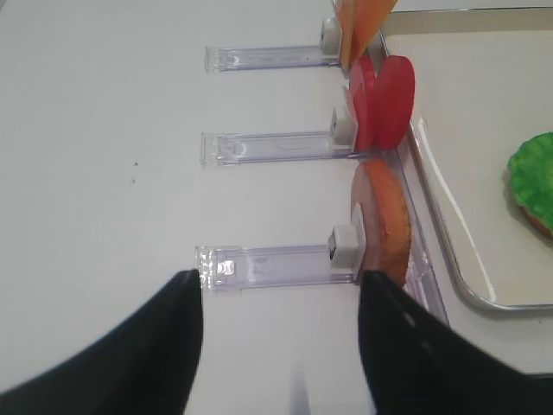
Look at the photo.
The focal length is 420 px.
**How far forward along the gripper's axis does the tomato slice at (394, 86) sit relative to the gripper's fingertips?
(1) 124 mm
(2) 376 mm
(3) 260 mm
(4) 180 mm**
(3)

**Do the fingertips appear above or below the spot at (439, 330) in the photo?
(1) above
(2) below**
(1)

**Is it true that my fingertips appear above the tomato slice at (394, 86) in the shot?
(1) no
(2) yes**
(1)

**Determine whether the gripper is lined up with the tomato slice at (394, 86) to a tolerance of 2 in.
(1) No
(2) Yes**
(1)

